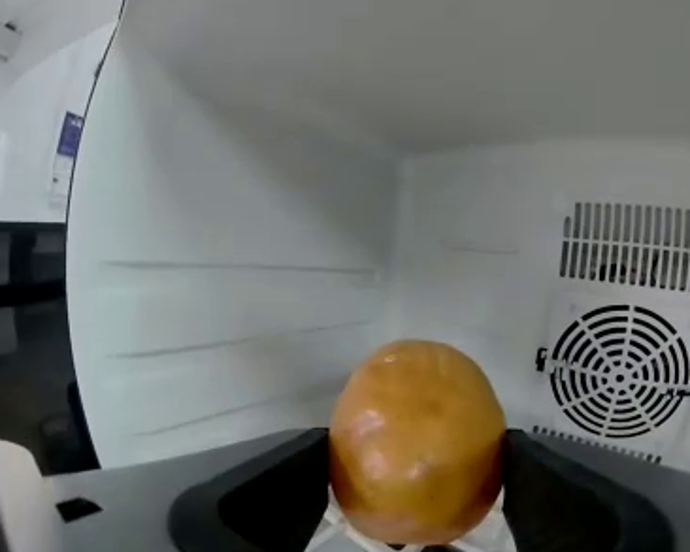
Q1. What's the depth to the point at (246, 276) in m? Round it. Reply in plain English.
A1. From the lens, the point at (246, 276) is about 0.16 meters away.

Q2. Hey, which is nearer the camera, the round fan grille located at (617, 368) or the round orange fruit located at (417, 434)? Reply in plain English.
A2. Of the two, the round fan grille located at (617, 368) and the round orange fruit located at (417, 434), the one nearest the camera is the round orange fruit.

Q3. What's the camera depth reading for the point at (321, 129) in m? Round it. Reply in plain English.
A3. As far as I can tell, the point at (321, 129) is 0.17 meters from the camera.

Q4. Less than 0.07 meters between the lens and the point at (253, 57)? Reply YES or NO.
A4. NO

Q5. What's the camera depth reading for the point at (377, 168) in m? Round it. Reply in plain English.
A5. The point at (377, 168) has a depth from the camera of 0.21 meters.

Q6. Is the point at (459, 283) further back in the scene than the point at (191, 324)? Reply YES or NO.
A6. YES

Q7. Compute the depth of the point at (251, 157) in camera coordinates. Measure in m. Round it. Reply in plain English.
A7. The camera sees the point at (251, 157) at a depth of 0.15 meters.

